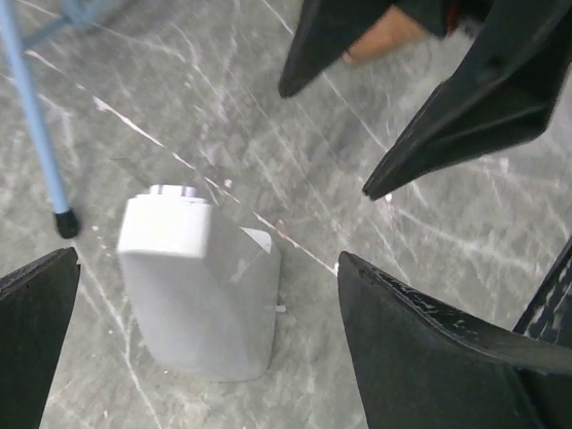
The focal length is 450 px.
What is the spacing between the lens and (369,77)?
451 millimetres

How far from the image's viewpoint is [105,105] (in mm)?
437

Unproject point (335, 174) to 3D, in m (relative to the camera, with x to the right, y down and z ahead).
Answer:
(0.044, -0.036, 0.411)

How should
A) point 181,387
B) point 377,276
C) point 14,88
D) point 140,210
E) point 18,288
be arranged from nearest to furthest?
point 18,288 < point 377,276 < point 140,210 < point 181,387 < point 14,88

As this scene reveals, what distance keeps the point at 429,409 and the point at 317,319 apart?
279 millimetres

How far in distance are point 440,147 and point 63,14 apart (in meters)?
0.463

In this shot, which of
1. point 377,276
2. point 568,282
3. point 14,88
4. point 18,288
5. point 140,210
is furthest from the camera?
point 14,88

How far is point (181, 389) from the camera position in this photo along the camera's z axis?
13.33 inches

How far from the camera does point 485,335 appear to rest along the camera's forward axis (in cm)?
8.7

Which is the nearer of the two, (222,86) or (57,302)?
(57,302)

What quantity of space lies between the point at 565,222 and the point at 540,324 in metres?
0.091

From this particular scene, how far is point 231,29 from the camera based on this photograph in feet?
1.559

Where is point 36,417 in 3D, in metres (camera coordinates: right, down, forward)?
(-0.066, 0.054, 0.110)

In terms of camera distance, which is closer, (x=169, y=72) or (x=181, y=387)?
(x=181, y=387)

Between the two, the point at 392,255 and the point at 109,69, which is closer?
the point at 392,255

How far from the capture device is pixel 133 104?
0.437m

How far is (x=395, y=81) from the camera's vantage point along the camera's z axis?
17.73 inches

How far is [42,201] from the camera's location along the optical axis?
15.55 inches

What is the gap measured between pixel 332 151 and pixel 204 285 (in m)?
0.253

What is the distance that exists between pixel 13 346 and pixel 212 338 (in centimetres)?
16.0

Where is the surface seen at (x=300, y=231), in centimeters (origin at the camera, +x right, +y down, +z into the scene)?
(1.2, 1.5, 39.0)

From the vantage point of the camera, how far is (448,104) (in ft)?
0.587

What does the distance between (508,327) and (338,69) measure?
27.6 cm
